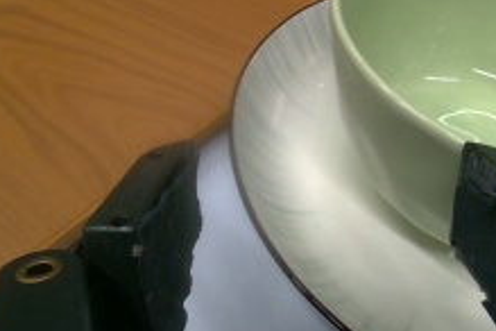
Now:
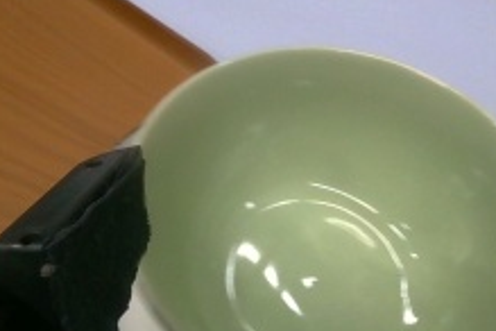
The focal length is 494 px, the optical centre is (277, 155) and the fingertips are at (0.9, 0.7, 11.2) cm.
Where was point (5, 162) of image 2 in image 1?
[147, 66]
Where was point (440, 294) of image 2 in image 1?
out of view
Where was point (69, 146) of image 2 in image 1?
[204, 53]
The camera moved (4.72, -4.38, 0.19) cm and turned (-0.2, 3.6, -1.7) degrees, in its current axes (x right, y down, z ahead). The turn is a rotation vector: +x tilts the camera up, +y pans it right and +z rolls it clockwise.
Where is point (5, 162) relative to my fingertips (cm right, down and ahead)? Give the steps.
Match in image 1: (147, 66)
Lens distortion: small
Without the rotation = (147, 66) rotated by (0.2, -3.6, 1.7) degrees = (116, 58)
Parallax in x = 116 − 5 = 111 px
Pixels from centre = 116 − 277 = -161 px
Depth = (focal length × move right − pixels from centre × move ahead) ÷ parallax = (494 × 4.72 − (-161) × 0.19) ÷ 111 = (2331.68 − (-30.59)) ÷ 111 = 2362.27 ÷ 111 = 21.3 cm
Right of the camera = (x − centre x) × depth ÷ focal length = (5 − 277) × 21.3 ÷ 494 = -11.7 cm
Down from the camera = (y − centre y) × depth ÷ focal length = (162 − 155) × 21.3 ÷ 494 = 0.3 cm
From the fingertips = (right, down, depth) − fingertips = (-11.7, 0.3, 21.3) − (0.9, 0.7, 11.2) = (-12.6, -0.4, 10.1) cm
Would the fingertips close on that exact spot? no
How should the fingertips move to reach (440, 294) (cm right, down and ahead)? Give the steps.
Match in image 1: out of view, so can't triangulate
Depth ≈ 17.7 cm
Right of the camera = (x − centre x) × depth ÷ focal length = (440 − 277) × 17.7 ÷ 494 = 5.8 cm
Down from the camera = (y − centre y) × depth ÷ focal length = (294 − 155) × 17.7 ÷ 494 = 5.0 cm
From the fingertips = (right, down, depth) − fingertips = (5.8, 5.0, 17.7) − (0.9, 0.7, 11.2) = (4.9, 4.3, 6.5) cm
Would the fingertips close on that exact spot? no
